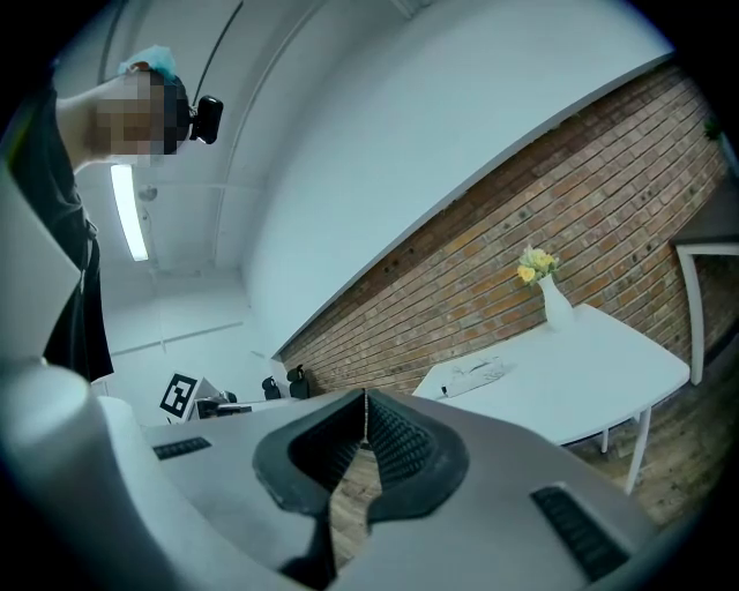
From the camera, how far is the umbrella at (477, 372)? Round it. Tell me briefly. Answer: Roughly 47cm from the viewpoint.
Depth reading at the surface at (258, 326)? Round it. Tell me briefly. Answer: It's roughly 252cm from the lens.
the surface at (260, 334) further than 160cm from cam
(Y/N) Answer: Y
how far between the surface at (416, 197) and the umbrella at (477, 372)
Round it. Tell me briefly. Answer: About 73cm.
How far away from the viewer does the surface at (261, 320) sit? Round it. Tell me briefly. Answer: About 234cm from the camera.
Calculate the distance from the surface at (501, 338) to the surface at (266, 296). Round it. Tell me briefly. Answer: Looks like 235cm.
